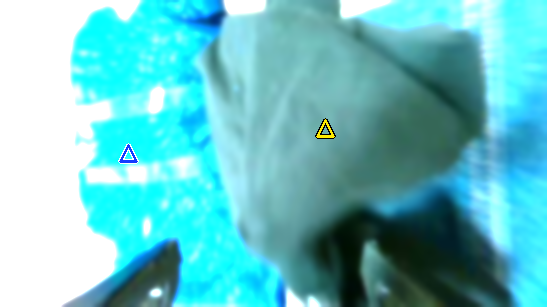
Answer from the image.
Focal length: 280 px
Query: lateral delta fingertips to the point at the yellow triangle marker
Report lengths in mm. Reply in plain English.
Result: From here, 20 millimetres to the right.
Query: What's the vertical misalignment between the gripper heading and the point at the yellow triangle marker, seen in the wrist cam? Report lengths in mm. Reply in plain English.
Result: That's 37 millimetres up, gripper frame.
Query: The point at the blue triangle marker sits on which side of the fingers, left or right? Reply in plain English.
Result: Left.
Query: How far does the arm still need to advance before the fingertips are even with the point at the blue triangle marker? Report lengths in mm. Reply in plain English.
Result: Around 91 millimetres forward.
